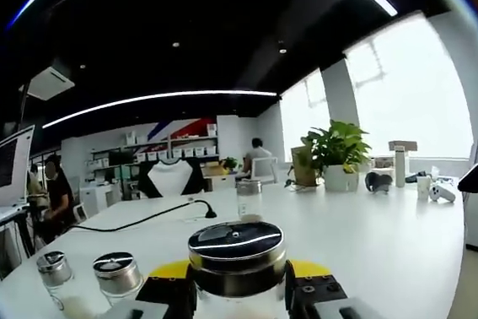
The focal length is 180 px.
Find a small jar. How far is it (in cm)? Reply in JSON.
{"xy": [248, 189], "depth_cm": 35.6}
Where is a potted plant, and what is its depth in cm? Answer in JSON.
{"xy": [338, 148], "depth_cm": 75.5}
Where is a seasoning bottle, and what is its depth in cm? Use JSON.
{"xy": [239, 258], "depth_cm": 7.7}
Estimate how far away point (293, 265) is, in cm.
9.1
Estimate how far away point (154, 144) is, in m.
4.675
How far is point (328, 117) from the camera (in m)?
2.751
